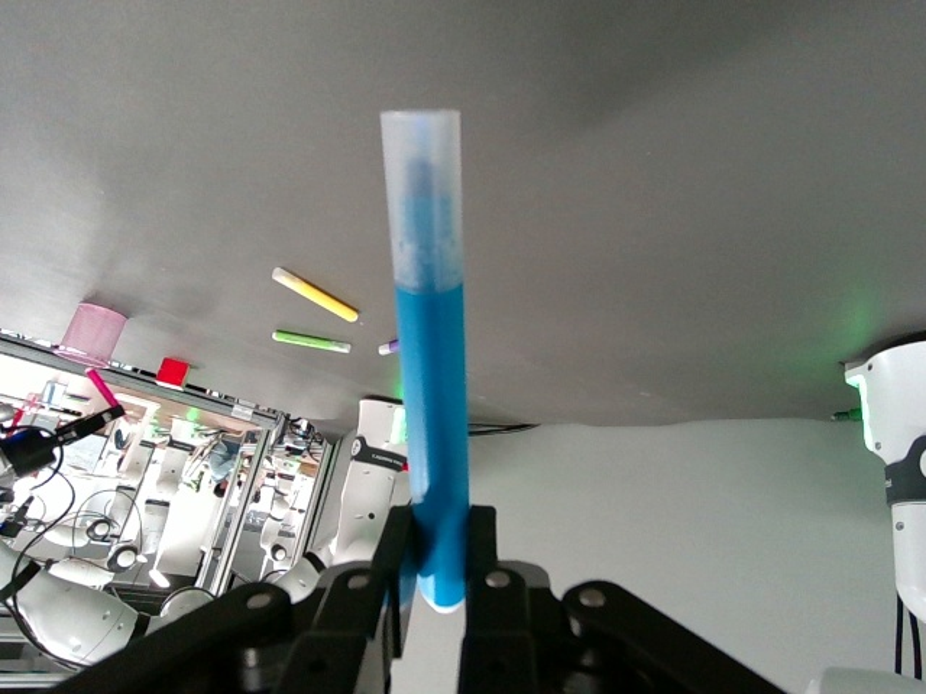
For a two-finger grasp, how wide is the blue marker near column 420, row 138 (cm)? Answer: 1.5 cm
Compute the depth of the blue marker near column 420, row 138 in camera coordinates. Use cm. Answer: 10.7 cm
